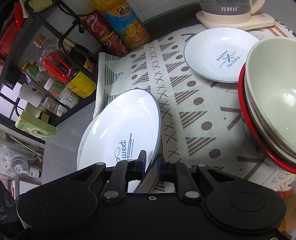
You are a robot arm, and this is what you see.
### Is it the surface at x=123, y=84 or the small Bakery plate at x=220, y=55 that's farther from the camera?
The surface at x=123, y=84

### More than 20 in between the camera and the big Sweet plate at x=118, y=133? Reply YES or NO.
NO

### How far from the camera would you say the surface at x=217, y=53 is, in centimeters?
Approximately 23.9 cm

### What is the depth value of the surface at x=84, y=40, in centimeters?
Approximately 34.5 cm

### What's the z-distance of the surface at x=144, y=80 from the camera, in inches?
Approximately 11.9 in

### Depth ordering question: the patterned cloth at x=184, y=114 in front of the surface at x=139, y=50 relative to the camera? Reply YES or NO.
YES

